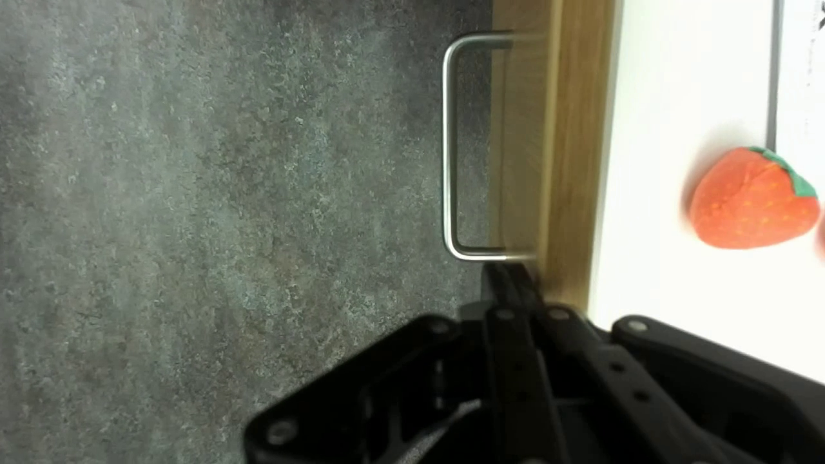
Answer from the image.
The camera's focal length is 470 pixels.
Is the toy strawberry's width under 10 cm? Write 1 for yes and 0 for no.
1
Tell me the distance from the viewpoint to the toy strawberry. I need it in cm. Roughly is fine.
23
